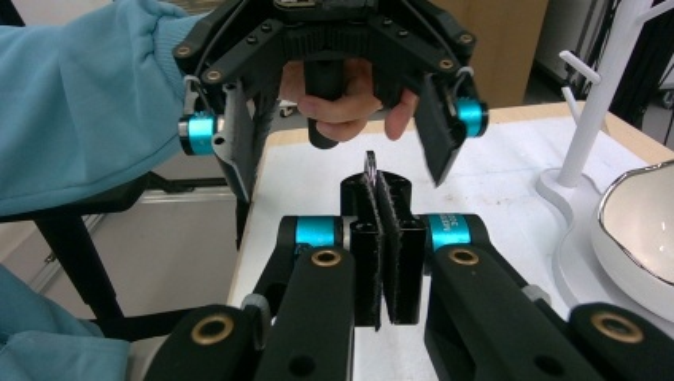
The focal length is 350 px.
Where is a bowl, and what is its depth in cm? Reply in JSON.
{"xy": [633, 226], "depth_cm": 28.7}
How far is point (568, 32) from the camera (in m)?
2.034
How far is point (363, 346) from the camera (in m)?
0.277
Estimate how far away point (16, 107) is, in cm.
27.4
